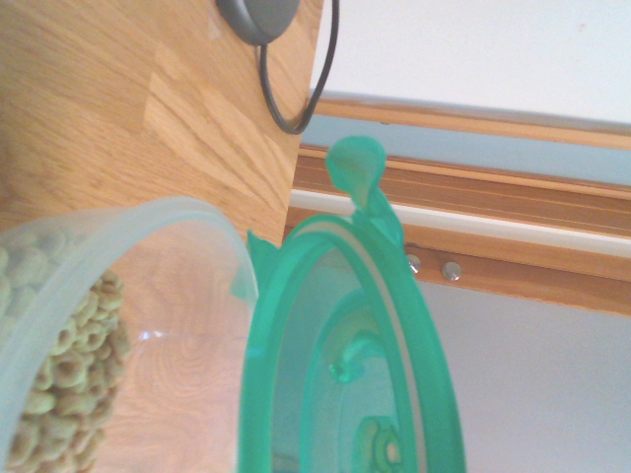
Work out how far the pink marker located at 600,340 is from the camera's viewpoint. Not in frame.
Give the pixel coordinates of the bowl. 90,325
